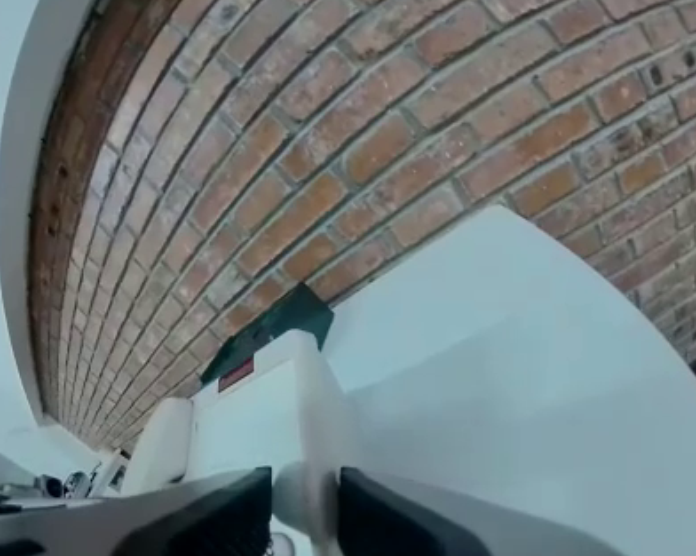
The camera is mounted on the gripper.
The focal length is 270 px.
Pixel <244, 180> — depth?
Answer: 411 mm
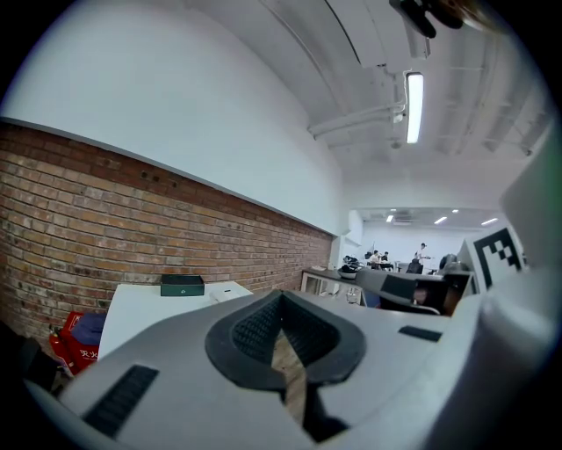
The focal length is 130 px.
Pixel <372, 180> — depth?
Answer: 2795 mm
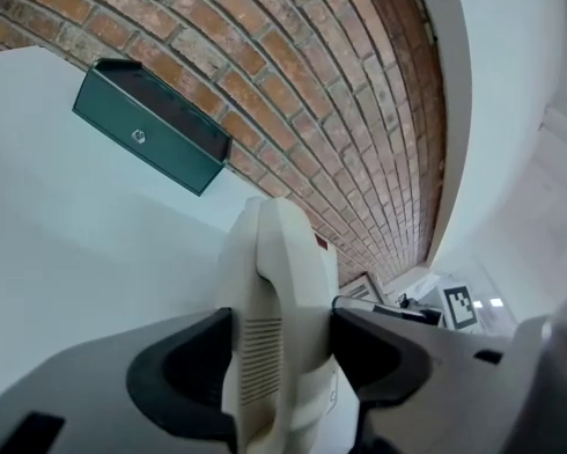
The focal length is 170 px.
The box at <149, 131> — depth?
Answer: 183 mm
